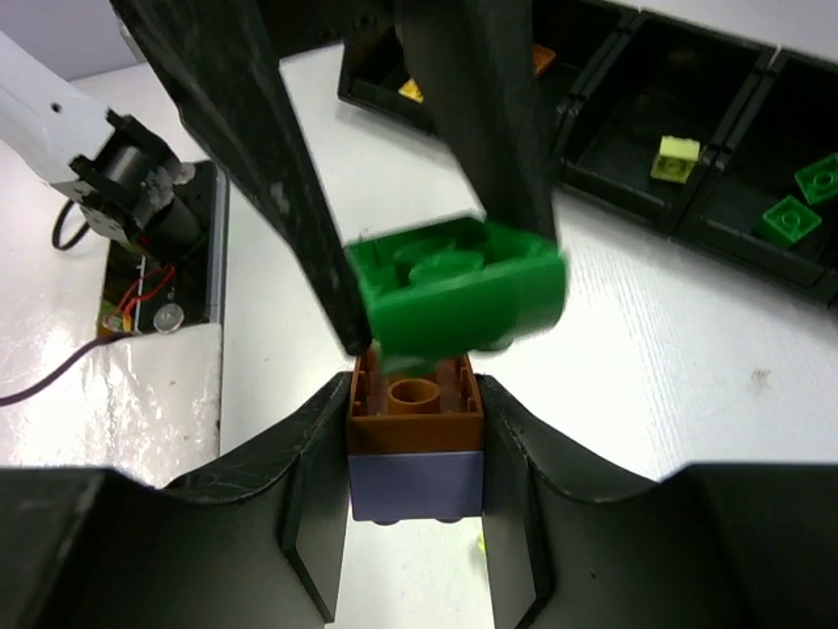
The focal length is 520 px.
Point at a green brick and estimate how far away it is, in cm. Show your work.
Position in the image: (455, 287)
Edges: (368, 313), (562, 256)
Apparent size = √((562 - 368)² + (313 - 256)²) = 202 px
True size ≈ 3.2 cm
Depth = focal length × true size / apparent size = 520 × 3.2 / 202 = 8.2 cm
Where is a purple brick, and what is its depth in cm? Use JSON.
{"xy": [420, 485], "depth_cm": 12.0}
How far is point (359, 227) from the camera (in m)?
0.51
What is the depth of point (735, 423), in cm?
38.1
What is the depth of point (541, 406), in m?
0.41
